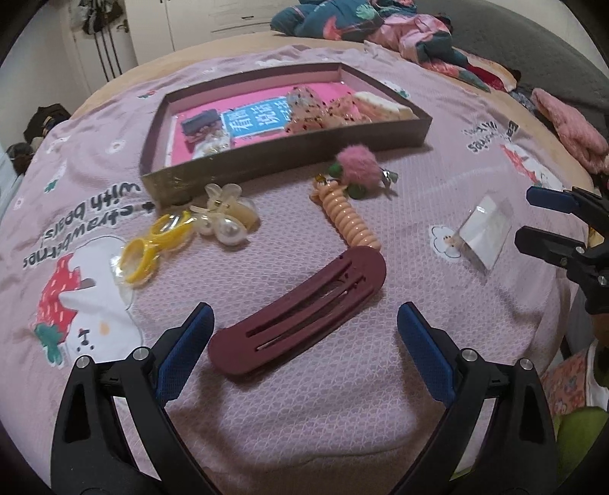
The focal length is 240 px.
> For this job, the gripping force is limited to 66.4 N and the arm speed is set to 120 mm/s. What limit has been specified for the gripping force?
66.4 N
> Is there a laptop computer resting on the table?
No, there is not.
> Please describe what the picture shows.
A robot's gripper is positioned over a table covered with a pale, strawberry-patterned cloth, on which lie several hair accessories, a small clear packet and an open tray of assorted items.
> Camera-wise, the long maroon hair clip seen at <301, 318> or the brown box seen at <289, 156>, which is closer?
long maroon hair clip
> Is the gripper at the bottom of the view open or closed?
The gripper is open.
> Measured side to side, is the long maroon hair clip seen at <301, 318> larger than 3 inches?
No
